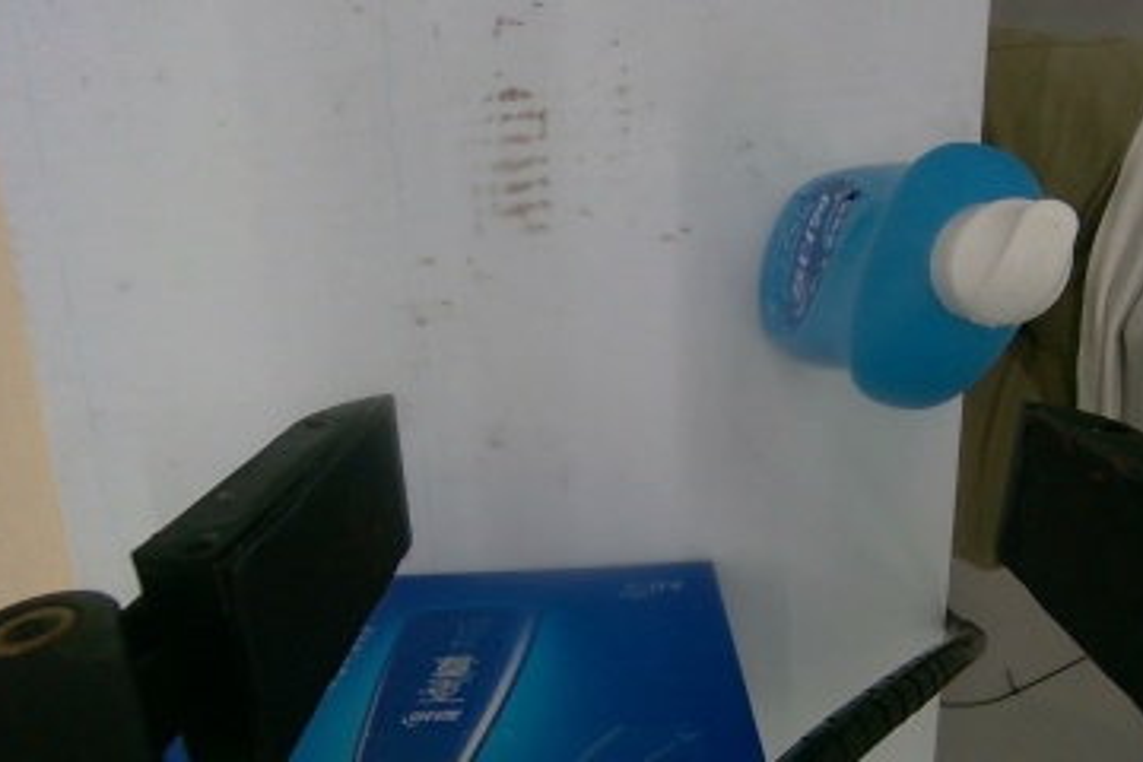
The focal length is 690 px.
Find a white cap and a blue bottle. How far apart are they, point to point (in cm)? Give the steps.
White cap: at (1004, 246), depth: about 17.3 cm
Blue bottle: at (919, 249), depth: about 19.7 cm
Offset across the image: about 1.3 cm
Depth offset = 19.7 - 17.3 = 2.4 cm
Straight-line distance = sqrt(offset across the image^2 + depth offset^2) = sqrt(1.3^2 + 2.4^2) = 2.7 cm
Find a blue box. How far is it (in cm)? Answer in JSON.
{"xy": [512, 665], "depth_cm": 30.6}
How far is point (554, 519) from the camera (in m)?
0.391
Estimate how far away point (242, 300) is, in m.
0.362
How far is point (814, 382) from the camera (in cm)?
37.9
